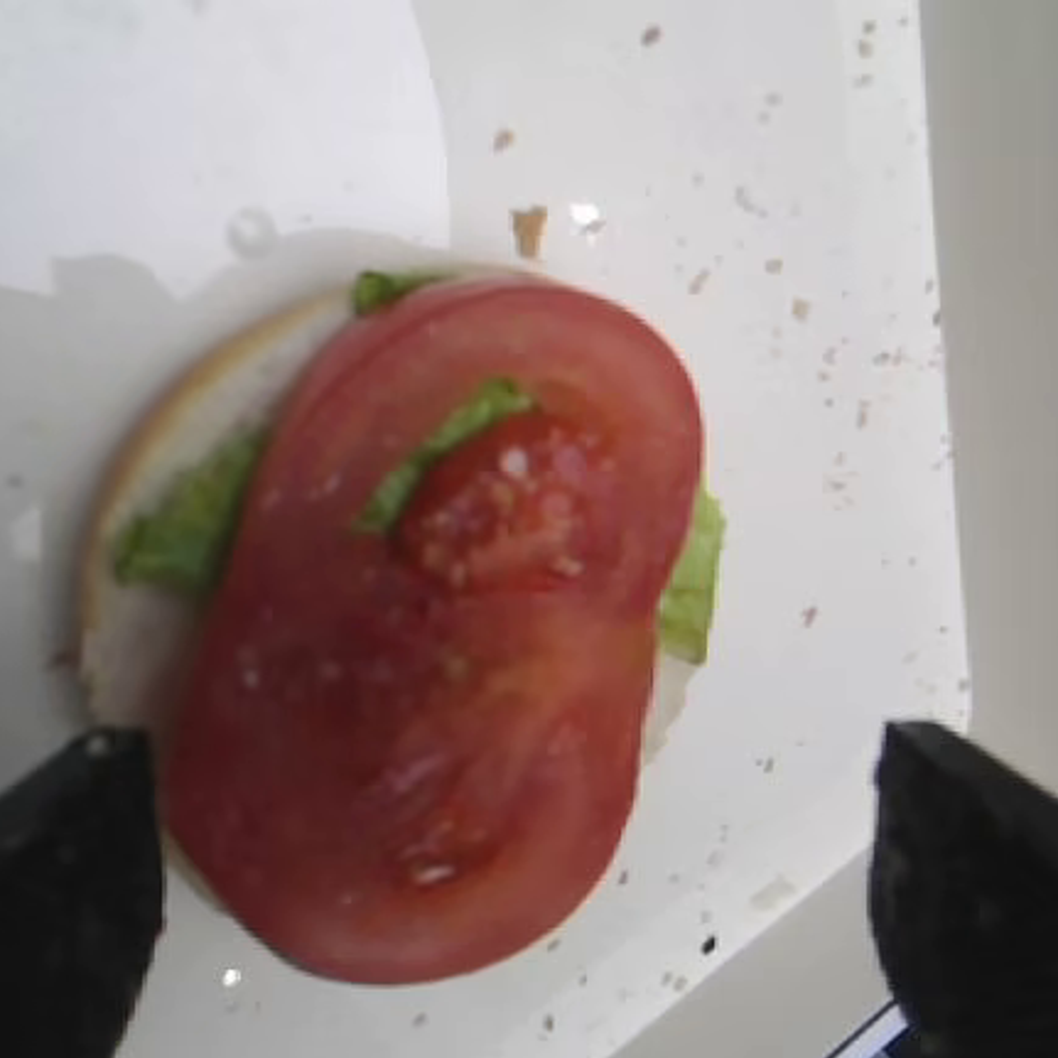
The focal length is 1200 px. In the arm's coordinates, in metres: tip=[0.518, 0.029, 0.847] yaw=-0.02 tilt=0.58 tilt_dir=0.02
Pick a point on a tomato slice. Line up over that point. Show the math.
Tomato slice: at (447, 627)
Going straight down, the gripper lands at: (393, 705)
Error right in the image ≈ 0.008 m
Error up in the image ≈ 0.008 m
Image right, in the arm's axes = (cos(yaw), sin(yaw)) = (cos(-0.02), sin(-0.02)) = (1.000, -0.020)
Image up, in the arm's axes = (-sin(yaw), cos(yaw)) = (0.020, 1.000)
Move = error right × image right + error up × image up = 0.008 × (1.000, -0.020) + 0.008 × (0.020, 1.000) = (0.008, 0.008) m
Goal = tip + move = (0.518, 0.029) + (0.008, 0.008) = (0.526, 0.037) m
Length of the move = √(0.008² + 0.008²) = 0.011 m
Lined up before moving (within 0.02 m)? 0.011 < 0.02, so yes
